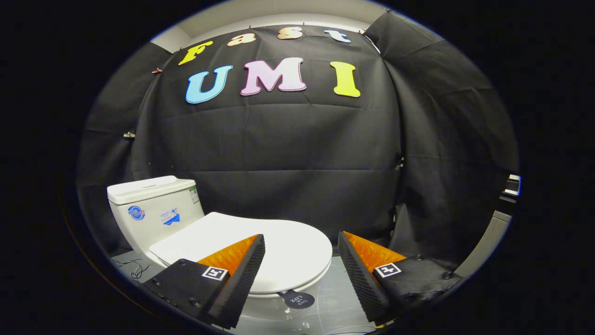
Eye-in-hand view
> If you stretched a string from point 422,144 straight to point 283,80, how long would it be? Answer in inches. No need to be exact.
I get 34 inches.
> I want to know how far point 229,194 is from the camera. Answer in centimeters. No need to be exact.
Looks like 73 centimeters.
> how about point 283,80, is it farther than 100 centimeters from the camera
no
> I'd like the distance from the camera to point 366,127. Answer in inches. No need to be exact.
I'd say 30 inches.
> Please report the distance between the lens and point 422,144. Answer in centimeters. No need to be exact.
Somewhere near 63 centimeters.
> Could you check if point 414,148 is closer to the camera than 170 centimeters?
yes
